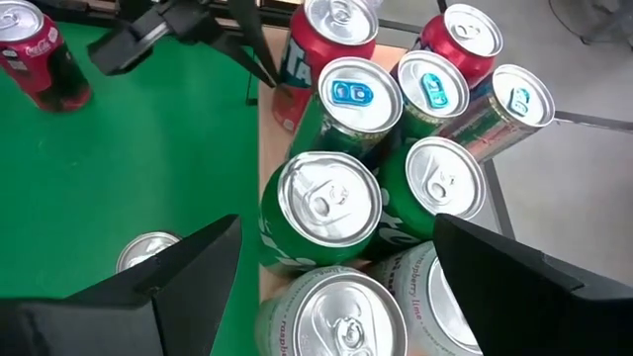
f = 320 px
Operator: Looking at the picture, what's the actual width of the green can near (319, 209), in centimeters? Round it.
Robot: approx. 6 centimeters
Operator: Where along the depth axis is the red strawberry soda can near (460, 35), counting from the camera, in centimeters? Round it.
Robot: approx. 25 centimeters
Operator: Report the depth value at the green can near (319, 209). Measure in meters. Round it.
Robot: approx. 0.16 meters
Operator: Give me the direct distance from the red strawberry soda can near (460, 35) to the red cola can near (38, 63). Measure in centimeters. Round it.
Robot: approx. 40 centimeters
